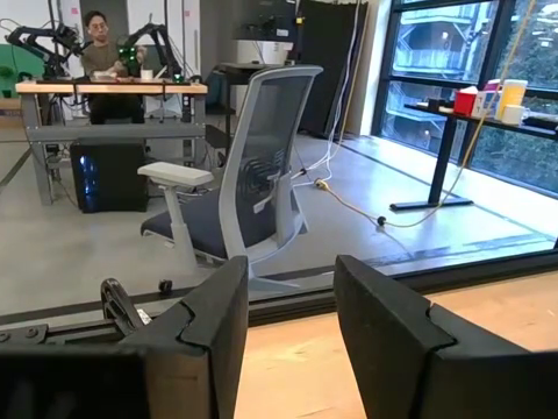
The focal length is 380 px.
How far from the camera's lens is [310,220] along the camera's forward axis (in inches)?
89.78

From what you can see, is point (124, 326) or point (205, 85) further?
point (205, 85)

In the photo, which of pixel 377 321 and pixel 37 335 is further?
pixel 37 335

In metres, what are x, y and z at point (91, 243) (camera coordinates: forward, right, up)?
(1.900, -0.985, -0.180)

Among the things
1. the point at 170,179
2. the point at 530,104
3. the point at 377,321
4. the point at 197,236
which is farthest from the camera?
the point at 530,104

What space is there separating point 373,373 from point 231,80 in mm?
2480

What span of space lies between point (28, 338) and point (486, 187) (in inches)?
132.37

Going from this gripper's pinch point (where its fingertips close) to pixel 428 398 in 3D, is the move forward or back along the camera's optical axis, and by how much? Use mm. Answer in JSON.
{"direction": "back", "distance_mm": 49}

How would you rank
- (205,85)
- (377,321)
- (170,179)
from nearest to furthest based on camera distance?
(377,321), (170,179), (205,85)

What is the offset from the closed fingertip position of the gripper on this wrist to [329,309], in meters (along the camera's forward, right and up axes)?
(0.268, 0.047, -0.079)

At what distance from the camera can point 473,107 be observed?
6.587 ft

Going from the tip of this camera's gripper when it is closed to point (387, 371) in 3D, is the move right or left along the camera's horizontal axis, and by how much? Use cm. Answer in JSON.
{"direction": "right", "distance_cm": 1.9}

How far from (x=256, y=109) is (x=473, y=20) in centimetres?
287.4

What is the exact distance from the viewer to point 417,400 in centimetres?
6.4

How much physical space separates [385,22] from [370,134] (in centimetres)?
102.8

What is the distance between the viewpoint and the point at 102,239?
196.0 centimetres

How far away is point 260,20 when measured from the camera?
8.511 feet

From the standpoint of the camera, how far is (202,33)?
2.700 m

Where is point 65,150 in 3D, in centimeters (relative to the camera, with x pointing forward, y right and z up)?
(238.7, -141.2, 38.8)

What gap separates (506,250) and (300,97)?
1574 mm

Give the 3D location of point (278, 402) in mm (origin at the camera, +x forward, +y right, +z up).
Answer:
(276, -1, -142)

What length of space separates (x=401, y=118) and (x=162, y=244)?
2780mm

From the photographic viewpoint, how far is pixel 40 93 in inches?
80.12

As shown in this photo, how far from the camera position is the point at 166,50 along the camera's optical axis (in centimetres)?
210.2

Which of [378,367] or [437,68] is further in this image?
[437,68]

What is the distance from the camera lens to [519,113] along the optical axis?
6.136 ft

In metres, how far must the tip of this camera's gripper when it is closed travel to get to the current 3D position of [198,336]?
0.050
